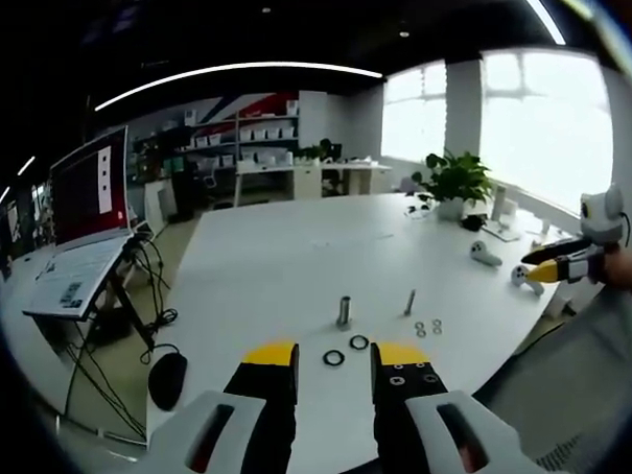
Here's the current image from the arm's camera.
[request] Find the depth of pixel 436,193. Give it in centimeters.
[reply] 89.9 centimeters
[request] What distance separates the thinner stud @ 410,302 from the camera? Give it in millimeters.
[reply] 394 millimeters
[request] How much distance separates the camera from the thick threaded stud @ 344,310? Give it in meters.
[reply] 0.366 meters
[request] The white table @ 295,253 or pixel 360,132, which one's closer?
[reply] The white table @ 295,253
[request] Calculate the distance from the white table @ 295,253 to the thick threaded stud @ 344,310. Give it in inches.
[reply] 12.7 inches
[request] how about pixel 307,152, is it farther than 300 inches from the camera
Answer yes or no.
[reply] No
